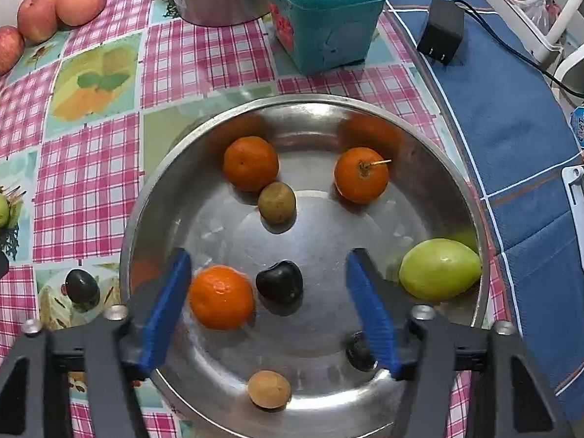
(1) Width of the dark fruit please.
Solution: 1.1 inches wide.
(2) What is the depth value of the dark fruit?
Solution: The dark fruit sits about 6.7 inches away.
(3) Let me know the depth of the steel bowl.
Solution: It's 6.8 inches away.
